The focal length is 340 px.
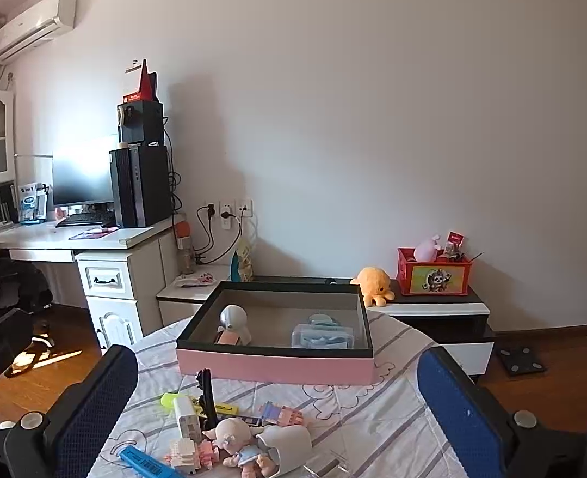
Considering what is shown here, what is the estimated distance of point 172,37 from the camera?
151.8 centimetres

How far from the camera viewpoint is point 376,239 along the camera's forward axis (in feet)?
5.37

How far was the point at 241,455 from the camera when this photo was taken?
0.959 ft

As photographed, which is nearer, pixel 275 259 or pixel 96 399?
pixel 96 399

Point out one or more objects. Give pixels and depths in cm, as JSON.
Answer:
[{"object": "box", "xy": [277, 362], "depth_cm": 43.9}, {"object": "toys", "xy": [238, 445], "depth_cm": 29.8}]

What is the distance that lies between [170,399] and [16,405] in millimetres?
1522

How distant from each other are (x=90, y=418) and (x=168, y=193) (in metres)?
1.66

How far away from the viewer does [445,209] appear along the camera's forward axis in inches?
61.37

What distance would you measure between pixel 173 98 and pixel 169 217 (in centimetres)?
64.1

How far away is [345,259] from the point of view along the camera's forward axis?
1.68 meters

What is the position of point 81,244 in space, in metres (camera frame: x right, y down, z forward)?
(-0.912, 0.015, 1.241)

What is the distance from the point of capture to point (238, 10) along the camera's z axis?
1.45 meters

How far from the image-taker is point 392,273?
1.66 metres

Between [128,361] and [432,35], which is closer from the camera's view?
[128,361]

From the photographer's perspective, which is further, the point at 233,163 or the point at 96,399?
the point at 233,163

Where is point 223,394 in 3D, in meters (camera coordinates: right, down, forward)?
(-0.093, 0.212, 0.416)

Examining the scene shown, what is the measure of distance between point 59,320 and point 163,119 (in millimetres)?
1627

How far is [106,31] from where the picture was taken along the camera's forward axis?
1.54m
